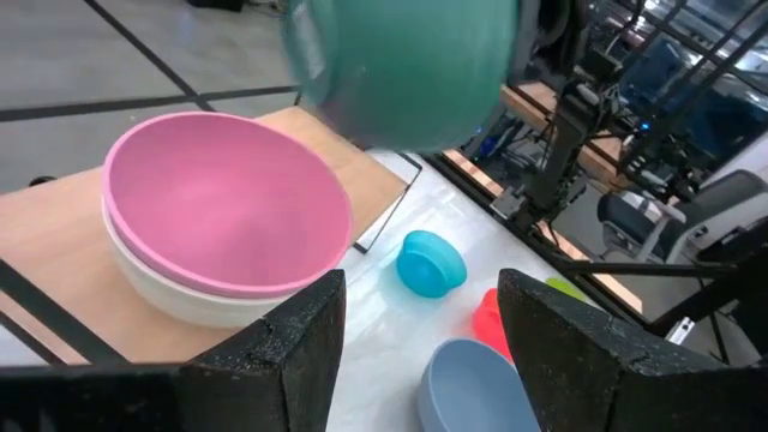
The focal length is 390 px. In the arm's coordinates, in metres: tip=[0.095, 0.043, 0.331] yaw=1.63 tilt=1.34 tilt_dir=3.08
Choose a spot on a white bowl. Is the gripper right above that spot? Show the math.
White bowl: pixel (180, 294)
Going straight down, the gripper lands: below the picture
Gap right in the picture ≈ -0.073 m
Gap up in the picture ≈ 0.066 m
Picture right, in the arm's axes = (cos(yaw), sin(yaw)) = (cos(1.63), sin(1.63)) = (-0.059, 0.998)
Picture up, in the arm's axes = (-sin(yaw), cos(yaw)) = (-0.998, -0.059)
Move = gap right * picture right + gap up * picture up = -0.073 * (-0.059, 0.998) + 0.066 * (-0.998, -0.059) = (-0.062, -0.077) m
Goal = tip + move = (0.095, 0.043) + (-0.062, -0.077) = (0.033, -0.034) m
Distance to move = sqrt((-0.062)^2 + (-0.077)^2) = 0.099 m
Lined up (within 0.02 m)? 0.099 >= 0.02, so no
